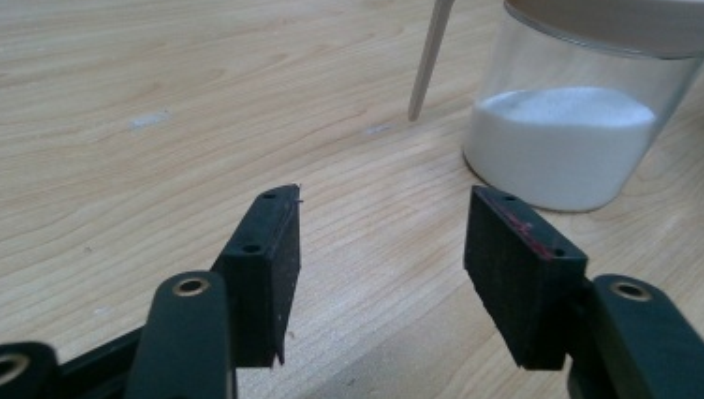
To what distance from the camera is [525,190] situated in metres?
0.187

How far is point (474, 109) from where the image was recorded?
0.198m

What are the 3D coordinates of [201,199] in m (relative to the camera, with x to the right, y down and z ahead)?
(-0.066, 0.000, 0.178)

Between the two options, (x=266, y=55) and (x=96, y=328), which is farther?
(x=266, y=55)

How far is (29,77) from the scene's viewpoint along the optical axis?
246 millimetres

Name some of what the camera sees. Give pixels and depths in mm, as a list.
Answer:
- jar (566, 147): 167 mm

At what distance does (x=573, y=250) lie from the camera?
7.2cm

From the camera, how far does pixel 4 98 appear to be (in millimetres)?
226

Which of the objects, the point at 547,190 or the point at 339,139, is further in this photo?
the point at 339,139

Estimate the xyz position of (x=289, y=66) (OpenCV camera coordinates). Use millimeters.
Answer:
(-44, -93, 282)

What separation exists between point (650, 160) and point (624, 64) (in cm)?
11.2

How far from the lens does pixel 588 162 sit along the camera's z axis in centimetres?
16.9

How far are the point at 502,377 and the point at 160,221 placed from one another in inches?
5.52

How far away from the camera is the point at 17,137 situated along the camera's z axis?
0.200 meters

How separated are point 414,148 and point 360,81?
0.261 ft

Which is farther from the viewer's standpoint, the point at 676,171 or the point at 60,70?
the point at 60,70

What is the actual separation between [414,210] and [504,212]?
96 mm

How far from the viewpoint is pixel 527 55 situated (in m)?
0.158
